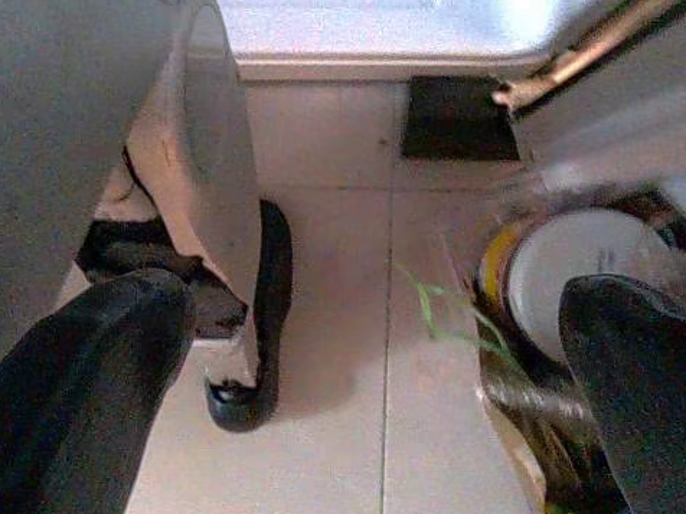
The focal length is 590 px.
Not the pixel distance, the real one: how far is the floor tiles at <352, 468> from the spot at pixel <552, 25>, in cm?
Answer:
around 41.4 centimeters
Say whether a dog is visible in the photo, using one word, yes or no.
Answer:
No
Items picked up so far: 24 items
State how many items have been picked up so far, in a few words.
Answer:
24 items
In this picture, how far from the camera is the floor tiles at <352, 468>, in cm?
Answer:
around 55.4 centimeters
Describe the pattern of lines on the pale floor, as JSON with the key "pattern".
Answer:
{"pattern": "straight grout lines between tiles"}
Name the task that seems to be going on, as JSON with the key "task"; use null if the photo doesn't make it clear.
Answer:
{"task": null}
